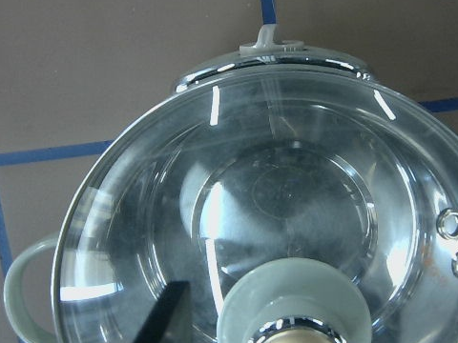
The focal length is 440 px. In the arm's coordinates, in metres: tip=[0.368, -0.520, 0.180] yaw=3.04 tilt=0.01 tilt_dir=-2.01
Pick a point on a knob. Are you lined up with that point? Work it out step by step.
Knob: pixel (297, 336)
Spot straight below the gripper: (308, 202)
Offset right in the image ≈ -0.010 m
Offset up in the image ≈ -0.023 m
Image right, in the arm's axes = (cos(yaw), sin(yaw)) = (cos(3.04), sin(3.04)) = (-0.995, 0.101)
Image up, in the arm's axes = (-sin(yaw), cos(yaw)) = (-0.101, -0.995)
Move = offset right · image right + offset up · image up = -0.010 · (-0.995, 0.101) + (-0.023) · (-0.101, -0.995) = (0.012, 0.022) m
New position = tip + move = (0.368, -0.520) + (0.012, 0.022) = (0.380, -0.498) m
Length of the move = √(0.012² + 0.022²) = 0.025 m
Lined up (within 0.02 m)? 0.025 ≥ 0.02, so no
